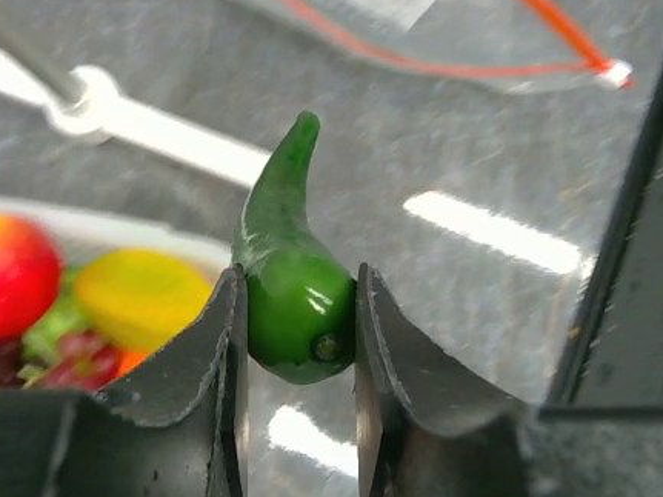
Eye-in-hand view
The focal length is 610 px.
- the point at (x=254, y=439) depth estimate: 46.6 cm
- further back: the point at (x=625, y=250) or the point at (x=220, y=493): the point at (x=625, y=250)
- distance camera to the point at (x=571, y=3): 50.8 cm
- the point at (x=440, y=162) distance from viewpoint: 49.1 cm
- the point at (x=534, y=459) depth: 3.8 cm
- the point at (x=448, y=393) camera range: 7.7 cm
